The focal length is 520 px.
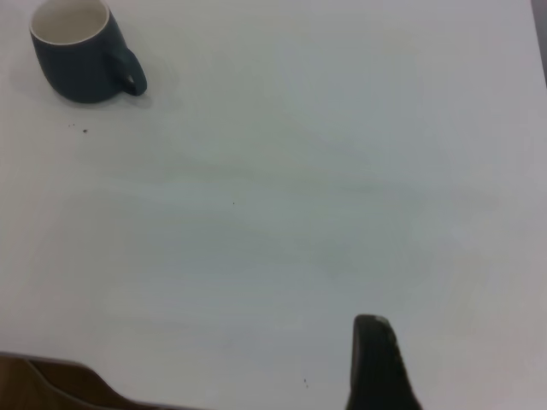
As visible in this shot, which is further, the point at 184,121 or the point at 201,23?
the point at 201,23

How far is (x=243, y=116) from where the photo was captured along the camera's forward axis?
0.582 m

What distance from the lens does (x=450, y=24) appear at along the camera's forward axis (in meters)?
0.656

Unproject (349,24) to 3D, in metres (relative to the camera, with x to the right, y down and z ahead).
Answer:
(0.101, -0.232, 0.654)

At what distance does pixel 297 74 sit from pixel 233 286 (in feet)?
0.894

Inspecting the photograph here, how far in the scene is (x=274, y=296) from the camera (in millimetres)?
479

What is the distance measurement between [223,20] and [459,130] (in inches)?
12.42

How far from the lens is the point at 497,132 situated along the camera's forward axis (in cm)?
57.4

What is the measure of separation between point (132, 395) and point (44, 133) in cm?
30.0

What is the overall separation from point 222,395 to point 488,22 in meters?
0.547

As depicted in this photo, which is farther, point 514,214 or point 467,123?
point 467,123

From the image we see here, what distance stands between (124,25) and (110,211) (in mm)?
265

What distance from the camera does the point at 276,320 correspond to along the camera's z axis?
0.468 m

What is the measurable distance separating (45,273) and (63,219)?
0.191ft

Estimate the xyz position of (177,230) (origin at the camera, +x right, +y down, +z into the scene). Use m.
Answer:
(-0.090, 0.021, 0.512)

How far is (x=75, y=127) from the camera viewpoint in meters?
0.571

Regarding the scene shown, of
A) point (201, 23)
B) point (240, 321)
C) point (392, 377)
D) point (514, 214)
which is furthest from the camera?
point (201, 23)

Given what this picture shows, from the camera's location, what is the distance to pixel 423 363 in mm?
451

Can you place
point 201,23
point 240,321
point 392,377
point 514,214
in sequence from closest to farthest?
1. point 392,377
2. point 240,321
3. point 514,214
4. point 201,23

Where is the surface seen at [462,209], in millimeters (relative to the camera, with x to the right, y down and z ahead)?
(195, 0, 526)

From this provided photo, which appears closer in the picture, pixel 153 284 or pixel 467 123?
pixel 153 284

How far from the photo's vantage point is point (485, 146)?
564 mm

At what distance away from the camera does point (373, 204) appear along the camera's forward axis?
52.8 cm
